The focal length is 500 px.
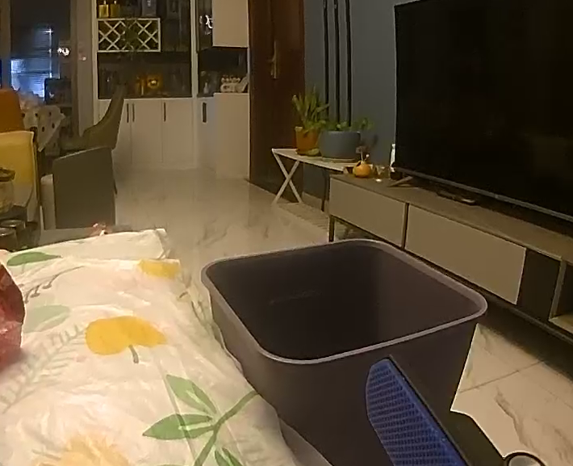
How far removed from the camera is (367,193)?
225.6cm

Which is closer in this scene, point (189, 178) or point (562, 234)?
point (562, 234)

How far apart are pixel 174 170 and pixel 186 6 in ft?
5.721

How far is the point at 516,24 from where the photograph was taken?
1.596 m

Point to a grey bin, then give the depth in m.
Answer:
(340, 321), 0.581 m

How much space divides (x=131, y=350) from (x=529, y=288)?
1.347 metres

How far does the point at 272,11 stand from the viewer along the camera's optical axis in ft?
13.109

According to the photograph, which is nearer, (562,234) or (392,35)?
(562,234)

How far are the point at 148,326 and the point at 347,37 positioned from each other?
2.869 metres

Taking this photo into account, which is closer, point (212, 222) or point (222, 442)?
point (222, 442)

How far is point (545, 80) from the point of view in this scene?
1.534 m

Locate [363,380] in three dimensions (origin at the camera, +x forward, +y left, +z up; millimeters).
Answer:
(365, -61, -109)

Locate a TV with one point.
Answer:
(530,98)

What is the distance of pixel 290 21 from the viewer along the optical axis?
146.71 inches

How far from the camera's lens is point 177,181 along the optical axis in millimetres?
4461

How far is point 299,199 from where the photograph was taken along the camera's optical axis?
11.881 feet

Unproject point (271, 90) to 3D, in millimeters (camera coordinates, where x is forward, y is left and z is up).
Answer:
(4189, 98, 1209)

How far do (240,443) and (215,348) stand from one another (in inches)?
5.23

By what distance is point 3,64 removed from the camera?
4.241 m
